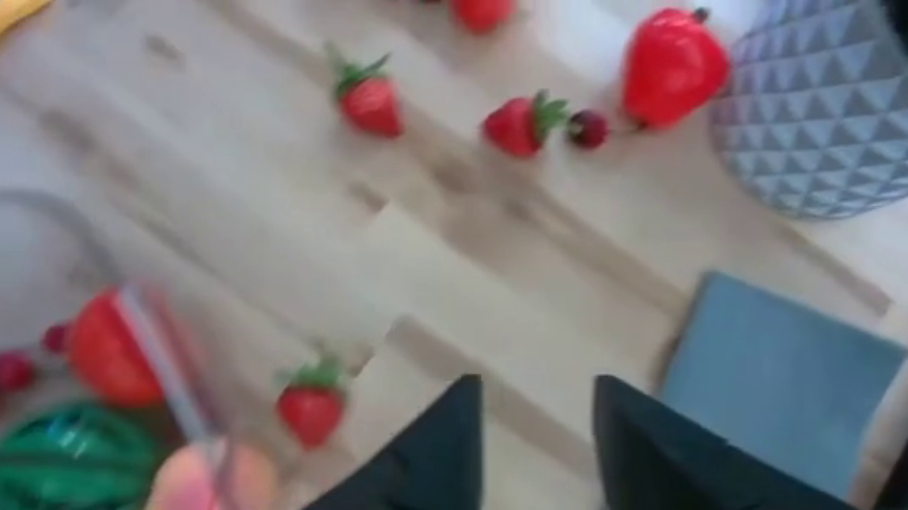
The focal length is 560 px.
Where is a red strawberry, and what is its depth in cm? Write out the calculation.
Pixel: (519, 126)
Edges: (499, 147), (549, 97)
Apparent span = √((549 - 499)² + (147 - 97)²) = 71 px
Real span ≈ 3.7 cm
Distance = focal length · real span / apparent span = 560 · 3.7 / 71 = 29.2 cm
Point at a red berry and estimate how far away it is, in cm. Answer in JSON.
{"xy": [587, 128], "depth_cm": 31.7}
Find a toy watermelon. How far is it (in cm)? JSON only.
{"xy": [68, 468], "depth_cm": 22.1}
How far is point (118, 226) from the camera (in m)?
0.29
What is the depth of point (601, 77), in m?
0.33
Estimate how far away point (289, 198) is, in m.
0.30
